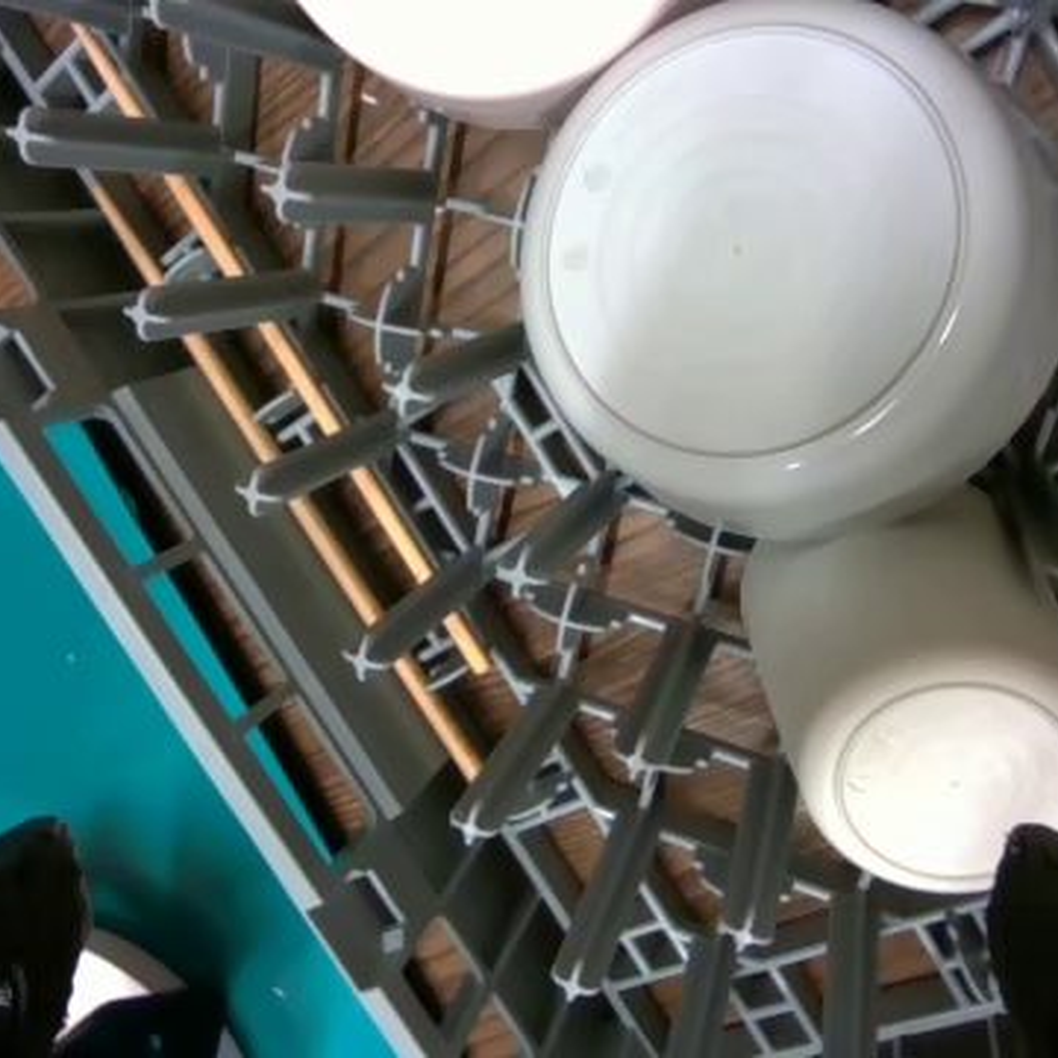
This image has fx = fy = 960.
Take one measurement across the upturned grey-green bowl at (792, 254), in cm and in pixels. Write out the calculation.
Physical size: about 10.7 cm
Opposite edges: (596, 91), (998, 448)
Size in the image = sqrt((998 - 596)^2 + (448 - 91)^2) = 538 px
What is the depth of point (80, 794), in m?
0.44
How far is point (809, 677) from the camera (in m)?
0.19
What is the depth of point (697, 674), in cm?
28.5
